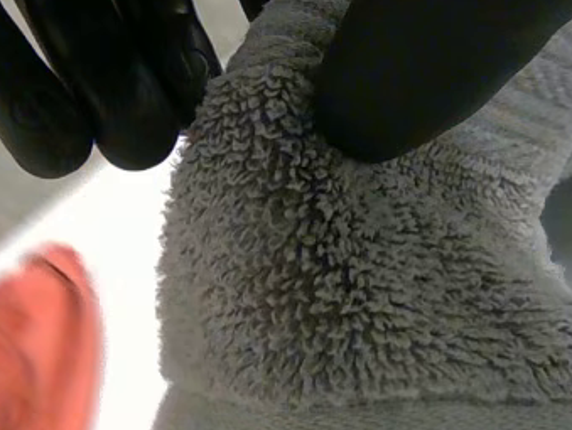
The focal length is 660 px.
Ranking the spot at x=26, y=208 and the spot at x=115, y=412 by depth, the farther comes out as the spot at x=26, y=208.
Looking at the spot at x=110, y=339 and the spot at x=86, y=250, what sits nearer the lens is the spot at x=110, y=339.
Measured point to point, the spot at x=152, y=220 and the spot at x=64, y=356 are 13.9 centimetres apart.
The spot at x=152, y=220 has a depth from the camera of 51.1 centimetres.
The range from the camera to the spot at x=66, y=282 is 45.2 centimetres.
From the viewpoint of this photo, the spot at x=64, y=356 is 40.6 centimetres away.
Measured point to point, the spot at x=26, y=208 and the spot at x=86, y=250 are 17.6 centimetres apart.
